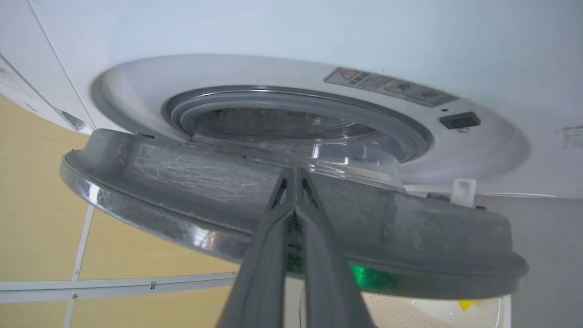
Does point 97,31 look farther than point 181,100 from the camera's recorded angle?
No

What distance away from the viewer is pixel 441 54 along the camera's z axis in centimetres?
8.2

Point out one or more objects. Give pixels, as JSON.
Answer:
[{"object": "washing machine door", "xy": [182, 182]}, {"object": "grey rubber ring", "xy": [296, 102]}]

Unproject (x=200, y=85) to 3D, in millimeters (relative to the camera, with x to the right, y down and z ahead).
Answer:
(-73, -62, 181)

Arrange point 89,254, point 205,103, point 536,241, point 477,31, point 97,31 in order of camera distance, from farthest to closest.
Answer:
point 89,254
point 536,241
point 205,103
point 97,31
point 477,31

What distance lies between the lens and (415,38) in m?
0.08

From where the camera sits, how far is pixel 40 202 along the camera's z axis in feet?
2.40

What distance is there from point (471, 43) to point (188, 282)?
1.18 m

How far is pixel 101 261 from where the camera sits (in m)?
0.85

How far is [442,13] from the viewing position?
6.6cm

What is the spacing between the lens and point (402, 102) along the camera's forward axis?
159mm

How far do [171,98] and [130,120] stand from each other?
0.360 ft

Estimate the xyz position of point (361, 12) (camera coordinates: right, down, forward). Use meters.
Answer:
(0.023, -0.048, 0.071)

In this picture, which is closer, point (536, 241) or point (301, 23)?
point (301, 23)

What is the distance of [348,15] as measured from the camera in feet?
0.24

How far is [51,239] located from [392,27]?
114.8 cm

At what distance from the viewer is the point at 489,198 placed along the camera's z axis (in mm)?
490

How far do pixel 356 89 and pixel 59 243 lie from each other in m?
1.11
